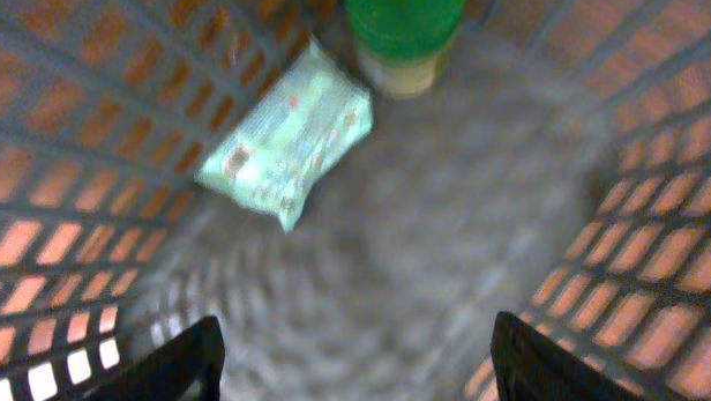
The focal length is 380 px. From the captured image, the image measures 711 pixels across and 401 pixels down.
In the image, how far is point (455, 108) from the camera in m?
0.269

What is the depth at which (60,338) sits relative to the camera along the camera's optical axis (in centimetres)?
23.5

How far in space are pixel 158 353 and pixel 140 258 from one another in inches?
8.93

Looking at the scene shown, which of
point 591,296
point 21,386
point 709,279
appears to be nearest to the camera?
point 709,279

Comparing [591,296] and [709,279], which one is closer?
[709,279]

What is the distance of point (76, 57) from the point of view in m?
0.151

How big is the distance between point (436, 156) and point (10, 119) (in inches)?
9.02

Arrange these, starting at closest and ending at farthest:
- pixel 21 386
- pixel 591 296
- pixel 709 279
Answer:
pixel 709 279, pixel 591 296, pixel 21 386

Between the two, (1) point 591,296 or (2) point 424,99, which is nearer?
(1) point 591,296

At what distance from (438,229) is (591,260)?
0.096 metres

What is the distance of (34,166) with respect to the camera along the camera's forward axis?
16.5cm

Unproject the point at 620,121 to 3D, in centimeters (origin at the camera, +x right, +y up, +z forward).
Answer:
(17.3, 5.1, 24.0)

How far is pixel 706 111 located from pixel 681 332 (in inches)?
4.59

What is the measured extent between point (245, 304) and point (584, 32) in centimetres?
28.6

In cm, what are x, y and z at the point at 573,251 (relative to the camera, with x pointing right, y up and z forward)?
(13.8, -3.2, 23.4)

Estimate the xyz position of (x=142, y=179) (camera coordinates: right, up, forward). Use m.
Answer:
(-0.127, 0.012, 0.224)

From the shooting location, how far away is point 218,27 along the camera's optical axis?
20.1cm

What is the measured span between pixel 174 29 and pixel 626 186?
26.7 centimetres

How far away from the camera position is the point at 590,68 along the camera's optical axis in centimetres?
23.2

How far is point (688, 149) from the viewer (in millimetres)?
187

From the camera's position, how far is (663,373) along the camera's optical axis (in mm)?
131

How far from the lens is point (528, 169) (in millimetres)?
261

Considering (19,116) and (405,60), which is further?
(405,60)
